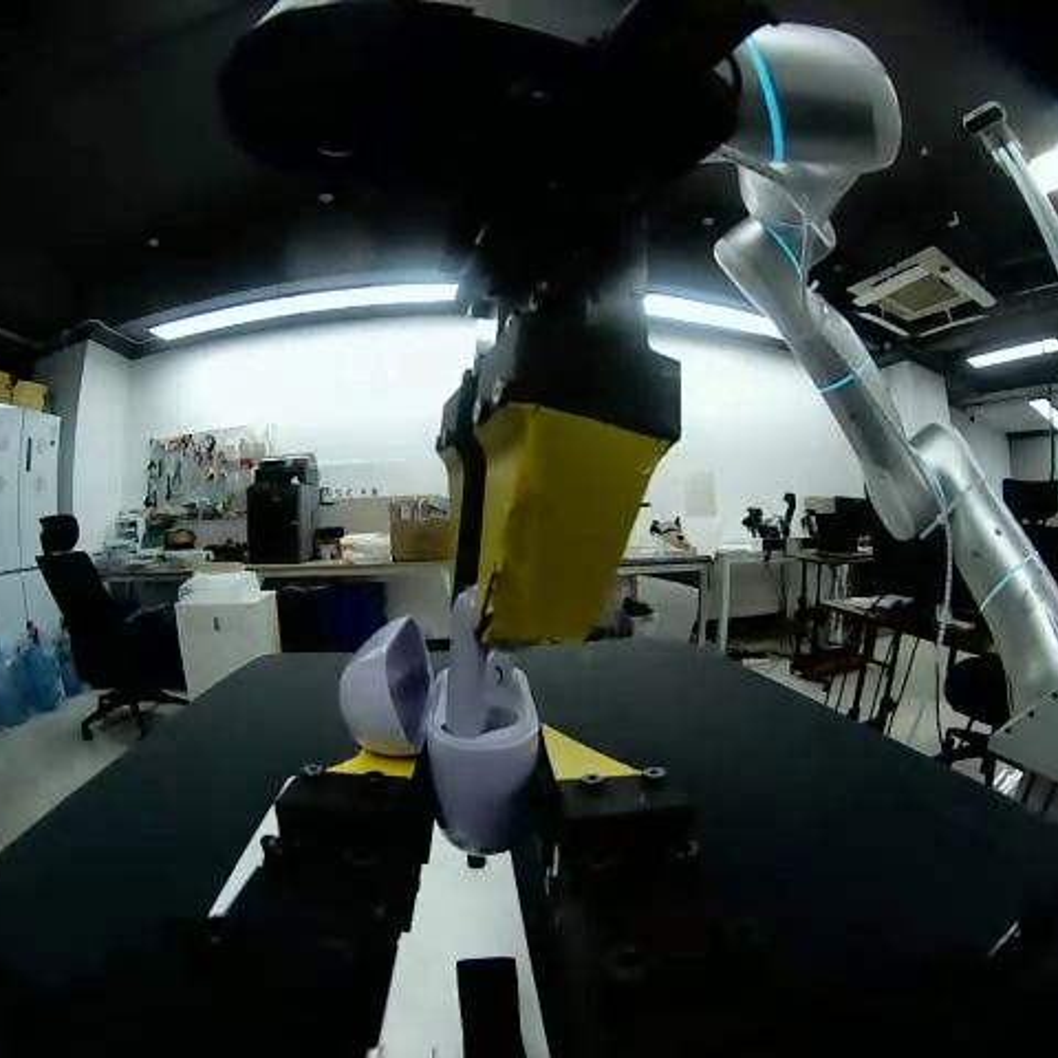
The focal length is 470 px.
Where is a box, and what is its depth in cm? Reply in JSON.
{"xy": [422, 530], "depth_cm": 248.0}
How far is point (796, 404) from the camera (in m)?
3.25
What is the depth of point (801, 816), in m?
0.23
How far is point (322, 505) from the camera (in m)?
2.86
